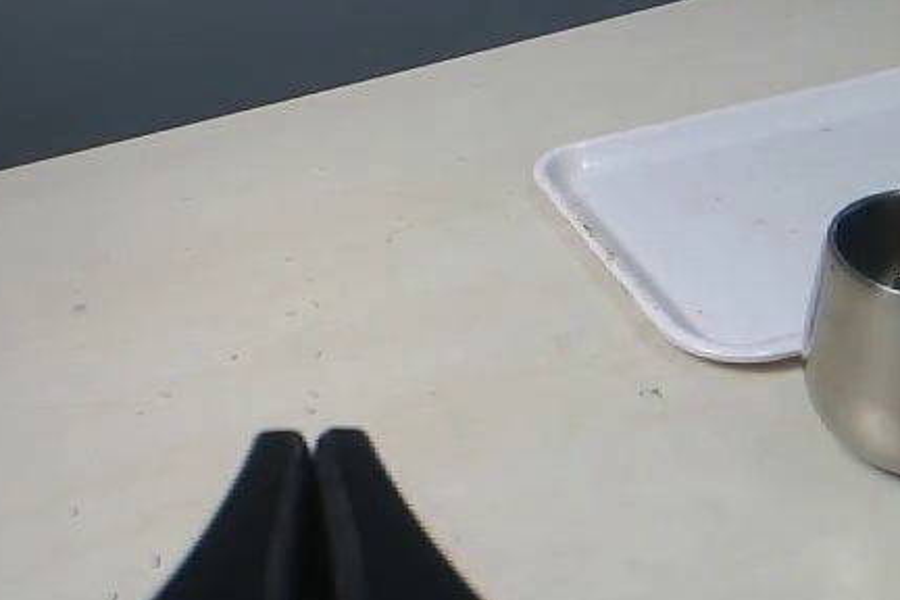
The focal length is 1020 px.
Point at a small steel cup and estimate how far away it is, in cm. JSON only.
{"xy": [894, 328], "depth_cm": 32.4}
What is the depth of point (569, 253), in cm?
49.9
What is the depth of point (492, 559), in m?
0.348
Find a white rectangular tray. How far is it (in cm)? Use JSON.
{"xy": [740, 209], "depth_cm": 50.6}
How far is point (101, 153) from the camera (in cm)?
69.2
